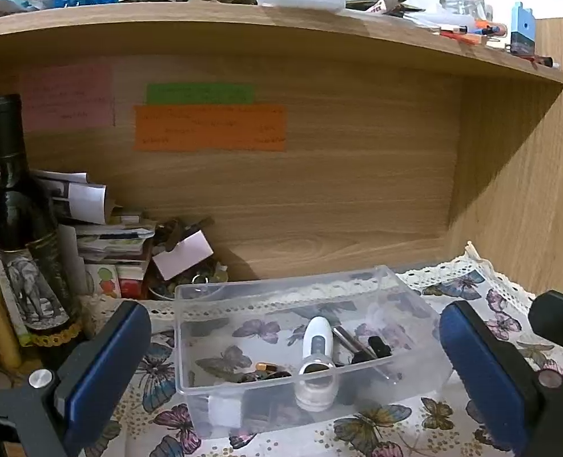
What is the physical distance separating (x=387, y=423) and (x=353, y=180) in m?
0.359

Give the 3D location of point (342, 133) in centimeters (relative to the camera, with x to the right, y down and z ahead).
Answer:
(9.0, -13.9, 49.7)

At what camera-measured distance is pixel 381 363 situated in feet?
0.887

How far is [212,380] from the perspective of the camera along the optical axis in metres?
0.333

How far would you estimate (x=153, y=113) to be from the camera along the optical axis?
0.418 meters

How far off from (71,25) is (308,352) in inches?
14.55

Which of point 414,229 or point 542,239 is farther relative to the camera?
point 414,229

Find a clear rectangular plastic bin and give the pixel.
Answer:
(296, 344)

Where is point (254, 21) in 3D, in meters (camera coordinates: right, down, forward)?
(-0.021, -0.148, 0.221)

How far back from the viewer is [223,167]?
0.471m

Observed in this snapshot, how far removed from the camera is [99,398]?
0.240ft

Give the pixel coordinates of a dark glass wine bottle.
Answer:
(25, 230)

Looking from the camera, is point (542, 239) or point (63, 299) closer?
point (63, 299)

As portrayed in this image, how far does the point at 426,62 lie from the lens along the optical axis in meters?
0.363

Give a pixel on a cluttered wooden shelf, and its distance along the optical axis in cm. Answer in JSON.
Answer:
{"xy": [239, 27], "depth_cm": 23.9}

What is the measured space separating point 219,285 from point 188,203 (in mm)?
146

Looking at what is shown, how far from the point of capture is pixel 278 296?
1.381 ft

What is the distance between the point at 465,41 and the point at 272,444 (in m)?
0.407

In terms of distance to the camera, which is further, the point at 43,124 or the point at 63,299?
the point at 43,124

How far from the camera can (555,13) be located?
1.083 ft
